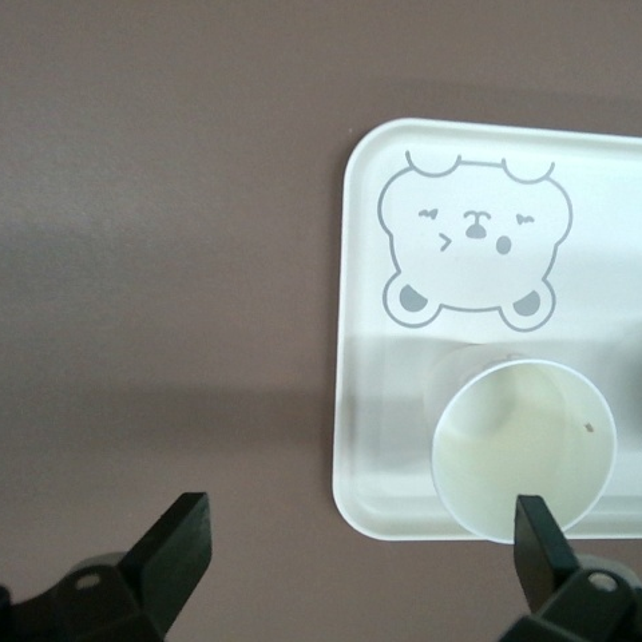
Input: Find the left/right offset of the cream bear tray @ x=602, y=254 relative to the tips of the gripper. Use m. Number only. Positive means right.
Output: 0.122
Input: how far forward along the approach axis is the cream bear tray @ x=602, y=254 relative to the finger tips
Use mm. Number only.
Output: 124
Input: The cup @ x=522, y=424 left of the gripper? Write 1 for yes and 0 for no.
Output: 0
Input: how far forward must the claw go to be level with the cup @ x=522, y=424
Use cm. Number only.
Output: 12.2
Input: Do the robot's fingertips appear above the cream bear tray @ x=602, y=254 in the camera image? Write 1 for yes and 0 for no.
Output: 0
